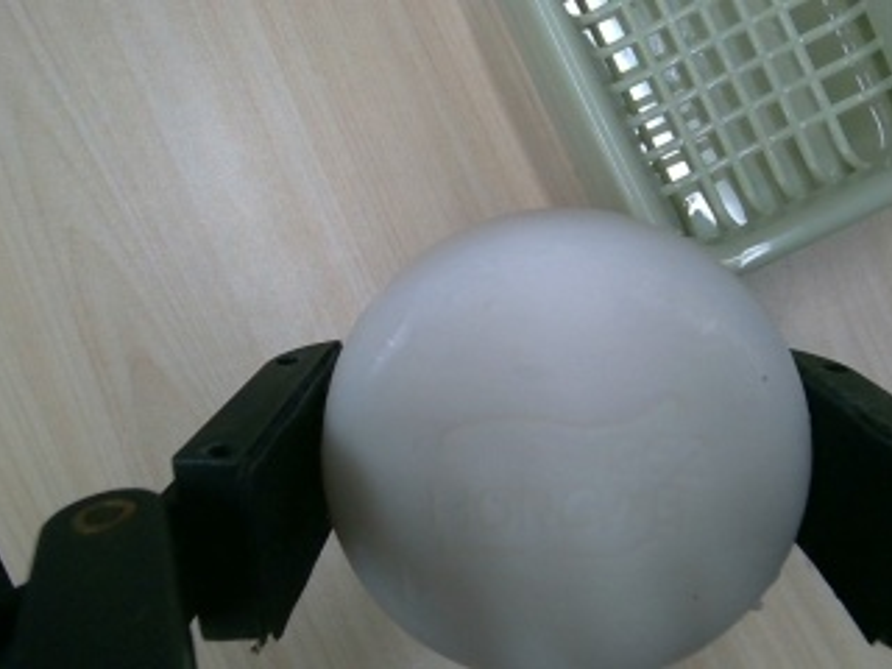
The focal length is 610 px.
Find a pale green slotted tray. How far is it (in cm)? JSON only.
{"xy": [759, 118], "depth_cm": 15.6}
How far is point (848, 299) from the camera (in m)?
0.173
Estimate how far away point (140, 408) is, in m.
0.187
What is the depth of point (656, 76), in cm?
15.9
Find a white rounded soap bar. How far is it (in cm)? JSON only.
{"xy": [567, 447], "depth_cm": 6.9}
